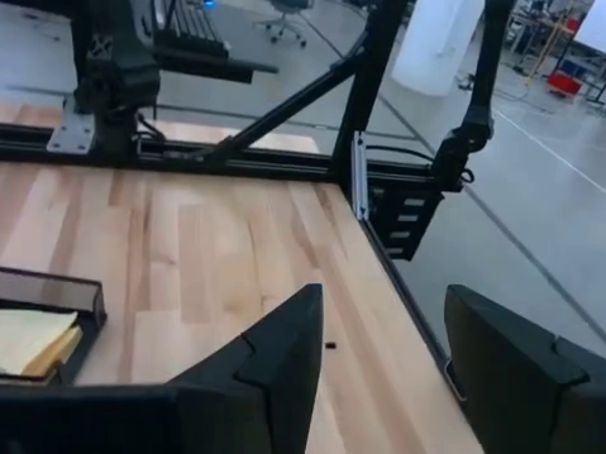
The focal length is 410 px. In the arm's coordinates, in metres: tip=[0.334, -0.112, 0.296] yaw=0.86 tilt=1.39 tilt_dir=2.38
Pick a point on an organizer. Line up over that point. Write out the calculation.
Organizer: at (18, 330)
Spot straight below the gripper: below the picture
Error right in the picture ≈ -0.242 m
Error up in the picture ≈ 0.181 m
Picture right, in the arm's axes = (cos(yaw), sin(yaw)) = (cos(0.86), sin(0.86)) = (0.652, 0.758)
Picture up, in the arm's axes = (-sin(yaw), cos(yaw)) = (-0.758, 0.652)
Move = error right × picture right + error up × picture up = -0.242 × (0.652, 0.758) + 0.181 × (-0.758, 0.652) = (-0.295, -0.065) m
Goal = tip + move = (0.334, -0.112) + (-0.295, -0.065) = (0.039, -0.177) m
Length of the move = √((-0.295)² + (-0.065)²) = 0.302 m
Already lined up (within 0.02 m)? 0.302 ≥ 0.02, so no
